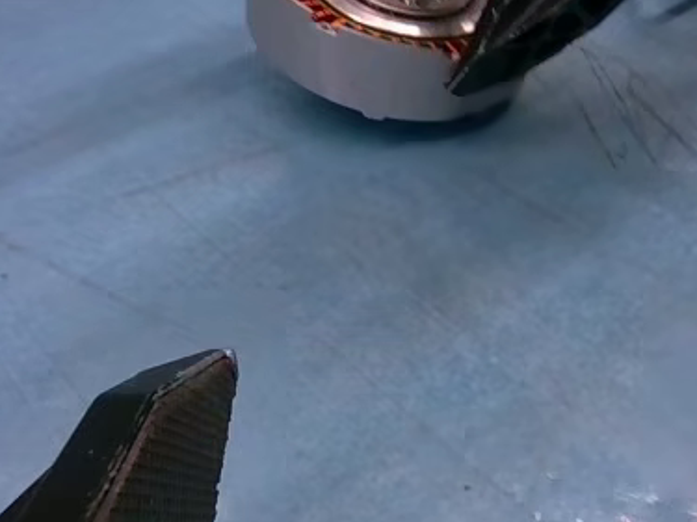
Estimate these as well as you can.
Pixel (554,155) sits 19.8 centimeters from the camera.
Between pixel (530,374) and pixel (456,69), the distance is 8.8 centimeters.
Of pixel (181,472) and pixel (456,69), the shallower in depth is pixel (181,472).
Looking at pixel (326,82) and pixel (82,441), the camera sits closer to pixel (82,441).
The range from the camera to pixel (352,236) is 17.9 centimeters.
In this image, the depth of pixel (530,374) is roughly 14.7 centimeters.
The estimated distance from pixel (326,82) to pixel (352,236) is 5.0 centimeters.
